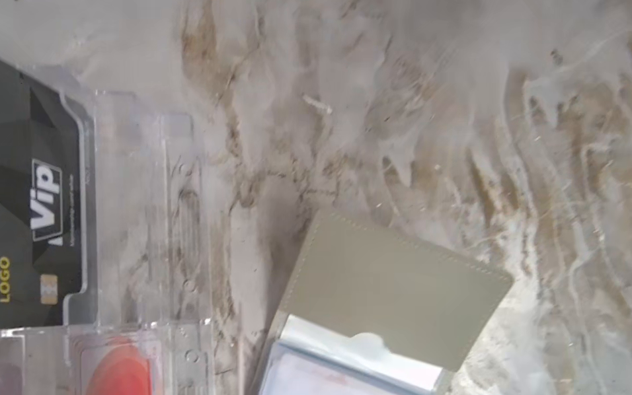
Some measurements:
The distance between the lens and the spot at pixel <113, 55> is 25.6 centimeters.
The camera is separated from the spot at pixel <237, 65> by 27.0 centimeters.
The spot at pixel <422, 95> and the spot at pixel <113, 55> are 18.0 centimeters apart.
